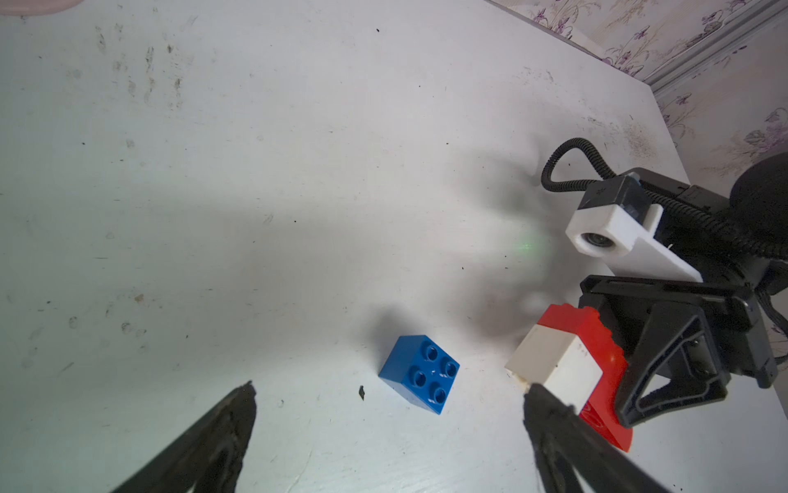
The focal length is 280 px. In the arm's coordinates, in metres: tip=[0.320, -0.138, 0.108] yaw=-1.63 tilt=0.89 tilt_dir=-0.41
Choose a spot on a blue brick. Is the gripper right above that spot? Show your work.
Blue brick: at (420, 370)
Where the gripper would land: (329, 375)
Error right in the image ≈ 0.046 m
Error up in the image ≈ 0.004 m
Image right, in the arm's axes = (cos(yaw), sin(yaw)) = (cos(-1.63), sin(-1.63)) = (-0.059, -0.998)
Image up, in the arm's axes = (-sin(yaw), cos(yaw)) = (0.998, -0.059)
Move = error right × image right + error up × image up = 0.046 × (-0.059, -0.998) + 0.004 × (0.998, -0.059) = (0.001, -0.046) m
New position = tip + move = (0.320, -0.138) + (0.001, -0.046) = (0.321, -0.184) m
Length of the move = √(0.001² + (-0.046)²) = 0.046 m
Lined up (within 0.02 m)? 0.046 ≥ 0.02, so no
